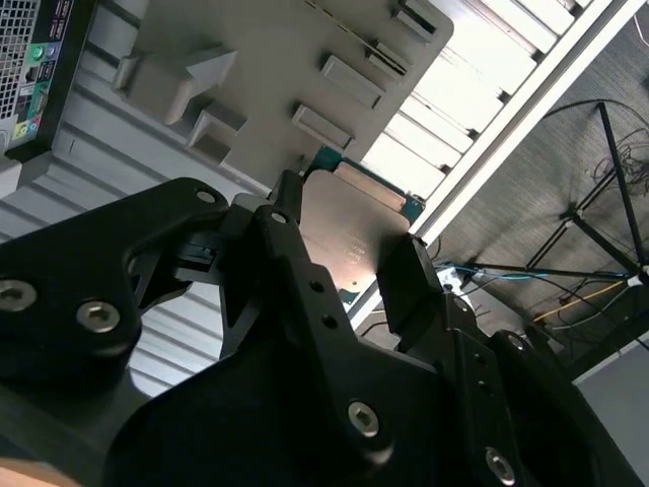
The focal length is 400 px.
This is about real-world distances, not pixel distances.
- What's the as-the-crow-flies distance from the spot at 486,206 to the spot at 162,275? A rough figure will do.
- Around 52 in
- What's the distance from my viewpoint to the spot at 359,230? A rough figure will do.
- Around 6 in
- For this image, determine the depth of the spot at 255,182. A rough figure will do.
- Around 16 in
